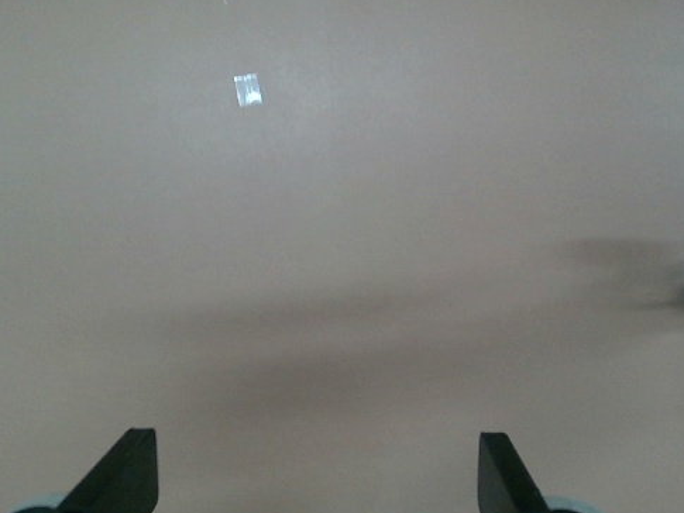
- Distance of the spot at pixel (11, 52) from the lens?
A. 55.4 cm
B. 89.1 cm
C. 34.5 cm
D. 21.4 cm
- A.
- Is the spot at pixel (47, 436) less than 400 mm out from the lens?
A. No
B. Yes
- A.
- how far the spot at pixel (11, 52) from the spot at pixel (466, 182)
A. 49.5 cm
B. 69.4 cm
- A.
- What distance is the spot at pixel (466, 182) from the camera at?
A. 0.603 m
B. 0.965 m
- A.
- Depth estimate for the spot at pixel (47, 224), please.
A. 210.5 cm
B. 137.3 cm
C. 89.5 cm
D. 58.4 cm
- D.
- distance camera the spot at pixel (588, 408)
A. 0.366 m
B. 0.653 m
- B.
